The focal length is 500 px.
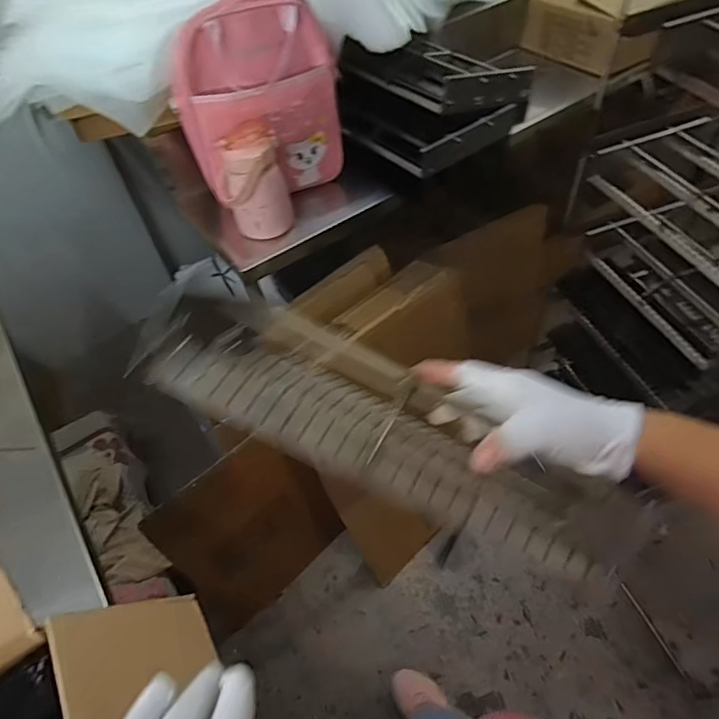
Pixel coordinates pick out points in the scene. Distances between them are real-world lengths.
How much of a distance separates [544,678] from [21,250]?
1.810 metres

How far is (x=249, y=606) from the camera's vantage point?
122.4 cm

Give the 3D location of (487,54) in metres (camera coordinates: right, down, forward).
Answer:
(0.371, -0.880, 1.443)

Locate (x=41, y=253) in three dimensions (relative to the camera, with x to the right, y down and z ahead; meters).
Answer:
(-0.970, -0.323, 1.528)

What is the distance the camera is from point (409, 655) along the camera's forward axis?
1.171m

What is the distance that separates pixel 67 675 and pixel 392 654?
97.5 centimetres

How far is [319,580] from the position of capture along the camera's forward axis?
125.0 centimetres

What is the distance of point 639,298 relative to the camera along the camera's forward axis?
859 mm

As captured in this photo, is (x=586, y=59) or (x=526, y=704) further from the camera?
(x=586, y=59)

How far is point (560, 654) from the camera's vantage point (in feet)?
3.801

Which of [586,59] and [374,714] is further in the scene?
[586,59]

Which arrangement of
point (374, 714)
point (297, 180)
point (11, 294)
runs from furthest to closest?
point (11, 294) > point (374, 714) > point (297, 180)

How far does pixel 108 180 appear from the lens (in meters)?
1.607

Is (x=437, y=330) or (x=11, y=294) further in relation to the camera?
(x=11, y=294)

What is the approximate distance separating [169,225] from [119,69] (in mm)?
944

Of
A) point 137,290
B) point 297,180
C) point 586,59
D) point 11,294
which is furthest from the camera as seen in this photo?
point 137,290

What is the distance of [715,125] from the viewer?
2.635 feet

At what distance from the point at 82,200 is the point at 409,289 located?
3.787ft

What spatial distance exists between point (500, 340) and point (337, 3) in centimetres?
98.0

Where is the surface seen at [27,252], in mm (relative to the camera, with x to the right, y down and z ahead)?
(-996, -322, 1501)

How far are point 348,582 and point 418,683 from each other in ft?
0.872

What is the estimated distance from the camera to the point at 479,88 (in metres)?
0.895

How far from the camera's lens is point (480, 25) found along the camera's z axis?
4.674 feet
